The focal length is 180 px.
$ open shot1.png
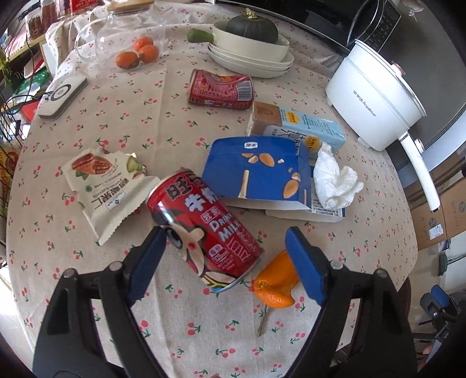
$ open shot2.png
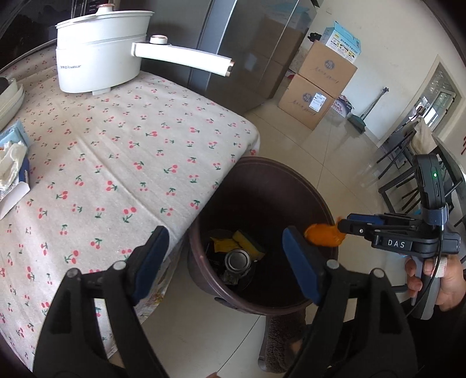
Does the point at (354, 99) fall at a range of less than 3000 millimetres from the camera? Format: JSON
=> {"answer": true}
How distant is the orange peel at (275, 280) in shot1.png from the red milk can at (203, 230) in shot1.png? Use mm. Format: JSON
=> {"answer_mm": 79}
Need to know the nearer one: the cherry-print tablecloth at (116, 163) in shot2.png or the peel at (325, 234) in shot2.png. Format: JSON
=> {"answer": "cherry-print tablecloth"}
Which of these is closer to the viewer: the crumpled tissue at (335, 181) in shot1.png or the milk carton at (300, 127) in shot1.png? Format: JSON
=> {"answer": "crumpled tissue"}
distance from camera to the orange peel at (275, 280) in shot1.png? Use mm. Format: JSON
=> {"answer_mm": 130}
